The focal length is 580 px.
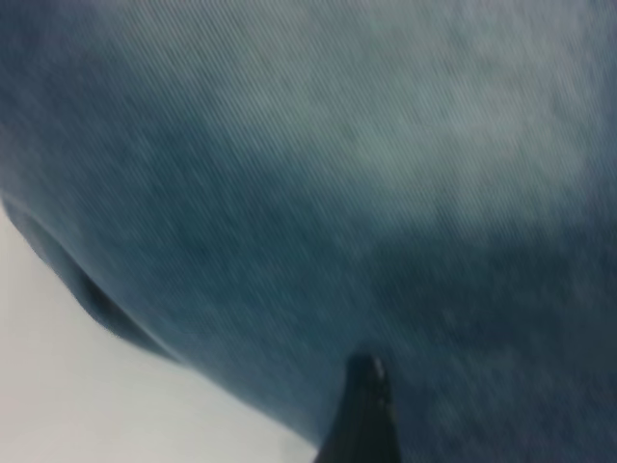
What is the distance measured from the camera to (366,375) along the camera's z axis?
111 millimetres

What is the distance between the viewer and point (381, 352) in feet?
0.41

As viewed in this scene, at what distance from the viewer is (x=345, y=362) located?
12.6 centimetres

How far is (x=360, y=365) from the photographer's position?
0.12m

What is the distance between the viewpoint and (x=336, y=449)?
0.09 meters

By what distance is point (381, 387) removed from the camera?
0.11 meters
